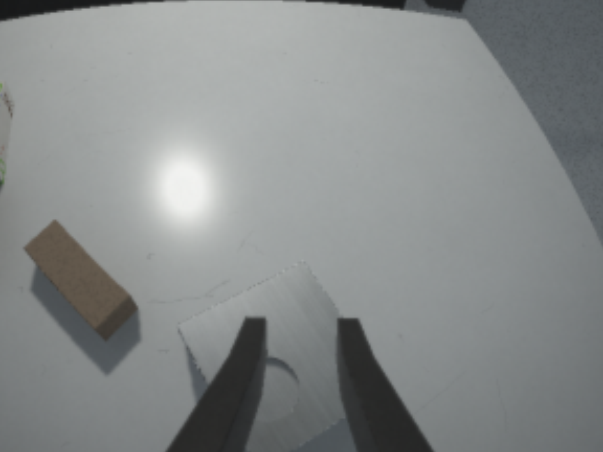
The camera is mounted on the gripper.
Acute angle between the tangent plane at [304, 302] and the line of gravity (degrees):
90
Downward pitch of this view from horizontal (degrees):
58
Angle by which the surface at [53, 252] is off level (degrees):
0
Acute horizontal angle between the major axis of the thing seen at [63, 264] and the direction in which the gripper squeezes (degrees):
35
